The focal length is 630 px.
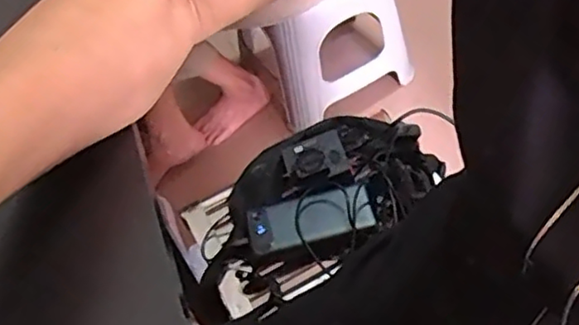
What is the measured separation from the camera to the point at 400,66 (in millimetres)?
1274

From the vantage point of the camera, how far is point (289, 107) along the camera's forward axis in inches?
48.60

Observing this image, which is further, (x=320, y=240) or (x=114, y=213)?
(x=320, y=240)

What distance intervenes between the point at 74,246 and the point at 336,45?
89.1 cm

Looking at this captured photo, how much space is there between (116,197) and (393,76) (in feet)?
3.233

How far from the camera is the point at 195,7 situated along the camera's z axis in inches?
14.12

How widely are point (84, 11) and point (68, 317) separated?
161 millimetres

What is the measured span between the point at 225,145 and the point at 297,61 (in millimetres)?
234

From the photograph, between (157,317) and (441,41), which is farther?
(441,41)

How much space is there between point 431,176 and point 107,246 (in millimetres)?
513

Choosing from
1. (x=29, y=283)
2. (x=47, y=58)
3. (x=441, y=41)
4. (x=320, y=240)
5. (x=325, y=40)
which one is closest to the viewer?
(x=47, y=58)

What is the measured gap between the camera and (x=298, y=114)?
1.235 metres

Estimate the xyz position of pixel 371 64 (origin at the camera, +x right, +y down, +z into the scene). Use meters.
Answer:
(0.164, -0.194, 1.231)

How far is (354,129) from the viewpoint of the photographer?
839mm

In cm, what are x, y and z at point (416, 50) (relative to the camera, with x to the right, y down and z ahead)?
(26.6, -23.6, 128.7)

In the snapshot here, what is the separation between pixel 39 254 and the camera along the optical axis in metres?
0.338

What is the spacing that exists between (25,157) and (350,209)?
1.661 ft

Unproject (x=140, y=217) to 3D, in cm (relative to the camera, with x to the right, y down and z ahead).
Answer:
(-8.3, 3.0, 37.5)

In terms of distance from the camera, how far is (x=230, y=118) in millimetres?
1260

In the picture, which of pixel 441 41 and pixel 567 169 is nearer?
pixel 567 169

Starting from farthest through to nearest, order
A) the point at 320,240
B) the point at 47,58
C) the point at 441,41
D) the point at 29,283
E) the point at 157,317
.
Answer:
1. the point at 441,41
2. the point at 320,240
3. the point at 157,317
4. the point at 29,283
5. the point at 47,58

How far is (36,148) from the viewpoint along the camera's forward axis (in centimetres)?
29.1

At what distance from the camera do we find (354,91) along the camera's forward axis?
1.232m
